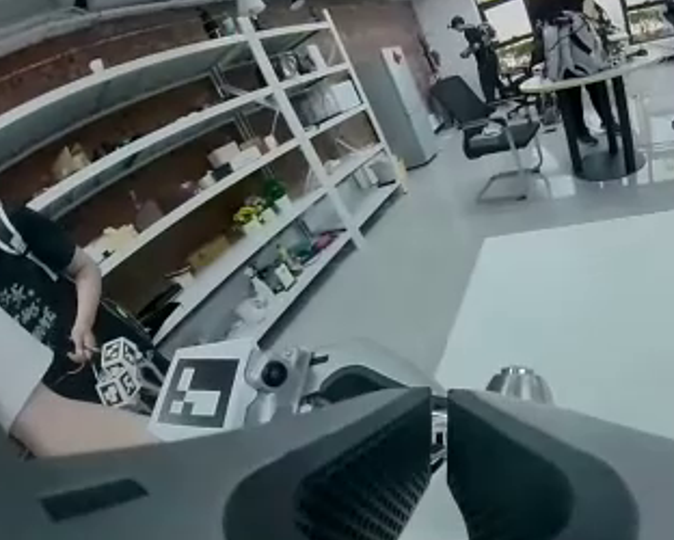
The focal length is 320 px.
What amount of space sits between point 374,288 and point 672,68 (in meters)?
5.079

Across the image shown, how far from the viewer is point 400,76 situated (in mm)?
3510

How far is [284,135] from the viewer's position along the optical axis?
2903mm

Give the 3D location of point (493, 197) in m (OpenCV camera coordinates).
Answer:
(1.219, -0.567, 2.332)

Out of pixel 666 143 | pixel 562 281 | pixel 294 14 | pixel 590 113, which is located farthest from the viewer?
pixel 294 14

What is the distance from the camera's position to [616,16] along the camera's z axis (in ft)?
9.215

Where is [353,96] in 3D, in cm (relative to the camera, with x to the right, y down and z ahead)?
(8.3, -160.0, 281.6)

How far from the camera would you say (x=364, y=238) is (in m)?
2.882

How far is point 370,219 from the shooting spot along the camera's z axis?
10.712 feet

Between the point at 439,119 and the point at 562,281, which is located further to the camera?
the point at 439,119

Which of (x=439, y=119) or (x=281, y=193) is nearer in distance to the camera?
(x=281, y=193)

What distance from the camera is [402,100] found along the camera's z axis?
351.7 centimetres

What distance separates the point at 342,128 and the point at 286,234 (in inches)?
58.16

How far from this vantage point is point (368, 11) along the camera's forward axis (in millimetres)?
3845

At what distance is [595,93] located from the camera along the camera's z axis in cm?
179.1

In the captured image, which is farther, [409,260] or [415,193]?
[415,193]

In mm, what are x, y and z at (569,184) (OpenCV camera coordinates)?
(1639, -599, 1888)

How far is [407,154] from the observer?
3.874 m

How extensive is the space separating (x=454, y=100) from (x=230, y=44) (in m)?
1.663

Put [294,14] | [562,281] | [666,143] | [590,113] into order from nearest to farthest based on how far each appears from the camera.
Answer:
[562,281] < [666,143] < [590,113] < [294,14]

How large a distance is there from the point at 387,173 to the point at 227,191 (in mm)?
1679

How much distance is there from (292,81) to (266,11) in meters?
1.367

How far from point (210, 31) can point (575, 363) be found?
2.705 m
